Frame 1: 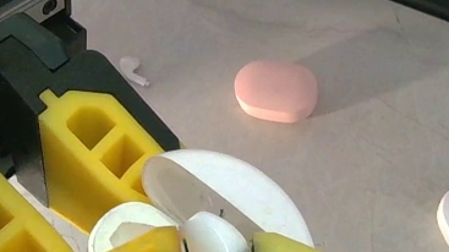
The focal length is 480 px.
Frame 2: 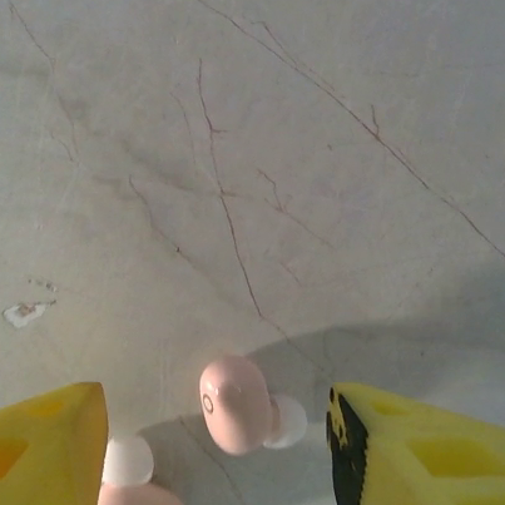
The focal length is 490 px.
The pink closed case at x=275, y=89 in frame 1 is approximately 5.9 centimetres in width.
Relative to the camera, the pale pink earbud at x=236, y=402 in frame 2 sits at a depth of 11.1 centimetres.
